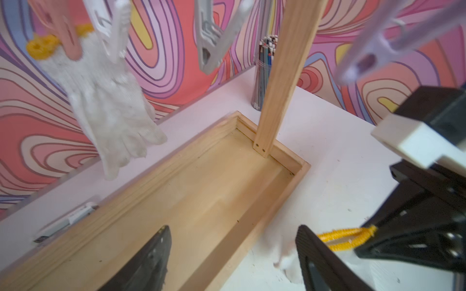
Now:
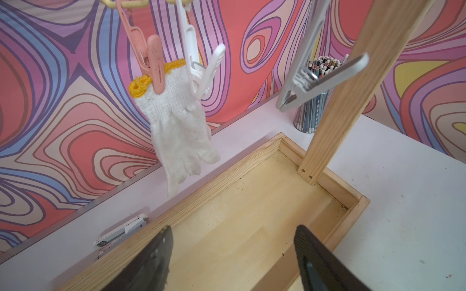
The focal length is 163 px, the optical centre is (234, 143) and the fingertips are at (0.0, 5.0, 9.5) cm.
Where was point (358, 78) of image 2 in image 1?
[289, 49]
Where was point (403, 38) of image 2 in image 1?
[317, 9]
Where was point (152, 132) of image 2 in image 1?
[71, 104]
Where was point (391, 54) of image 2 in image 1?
[310, 25]
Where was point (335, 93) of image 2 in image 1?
[273, 66]
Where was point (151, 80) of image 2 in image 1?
[59, 41]
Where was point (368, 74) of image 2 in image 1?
[296, 45]
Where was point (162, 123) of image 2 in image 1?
[85, 95]
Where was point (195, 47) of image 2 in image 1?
[100, 1]
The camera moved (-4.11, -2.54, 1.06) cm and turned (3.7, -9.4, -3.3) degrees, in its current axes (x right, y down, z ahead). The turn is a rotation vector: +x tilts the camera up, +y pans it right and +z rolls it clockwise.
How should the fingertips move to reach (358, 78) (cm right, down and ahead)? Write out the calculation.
Match in image 1: (289, 49)
Lens distortion: small
Without the rotation = (289, 49) rotated by (-3.7, 9.4, 3.3) degrees = (324, 60)
Shift in x = 324 - 358 = -34 px
Pixels from centre = 324 - 234 = 90 px
Depth = (focal length · move right - pixels from centre · move ahead) / shift = (163 · (-4.11) - 90 · 1.06) / (-34) = (-669.93 - 95.4) / (-34) = -765.33 / (-34) = 22.5 cm
Right of the camera ≈ 17.2 cm
Down from the camera ≈ -8.4 cm
From the fingertips = (right, down, depth) - fingertips = (17.2, -8.4, 22.5) - (0.0, 5.0, 9.5) = (17.2, -13.4, 13.0) cm
Is that point where the fingertips would close? no
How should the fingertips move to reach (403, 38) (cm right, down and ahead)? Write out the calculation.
Match in image 1: (317, 9)
Lens distortion: small
Without the rotation = (317, 9) rotated by (-3.7, 9.4, 3.3) degrees = (357, 19)
Shift in x = 357 - 403 = -46 px
Pixels from centre = 357 - 234 = 123 px
Depth = (focal length · move right - pixels from centre · move ahead) / shift = (163 · (-4.11) - 123 · 1.06) / (-46) = (-669.93 - 130.38) / (-46) = -800.31 / (-46) = 17.4 cm
Right of the camera ≈ 18.1 cm
Down from the camera ≈ -10.5 cm
From the fingertips = (right, down, depth) - fingertips = (18.1, -10.5, 17.4) - (0.0, 5.0, 9.5) = (18.1, -15.5, 7.9) cm
Is that point where the fingertips would close? no
